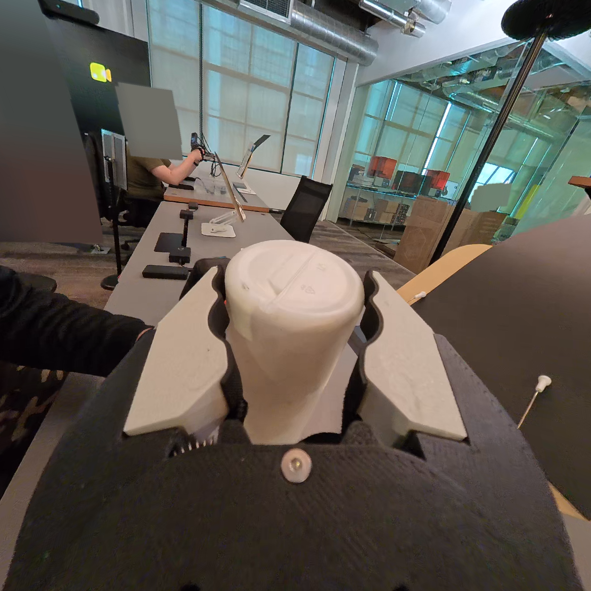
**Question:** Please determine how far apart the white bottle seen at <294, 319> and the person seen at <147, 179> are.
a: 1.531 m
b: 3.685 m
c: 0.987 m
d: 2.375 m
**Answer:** d: 2.375 m

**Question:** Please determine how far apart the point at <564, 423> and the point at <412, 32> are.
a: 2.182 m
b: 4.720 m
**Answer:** b: 4.720 m

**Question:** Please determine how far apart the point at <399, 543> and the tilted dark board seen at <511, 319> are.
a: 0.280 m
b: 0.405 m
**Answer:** b: 0.405 m

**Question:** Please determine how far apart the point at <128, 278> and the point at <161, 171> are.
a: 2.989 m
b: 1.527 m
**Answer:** b: 1.527 m

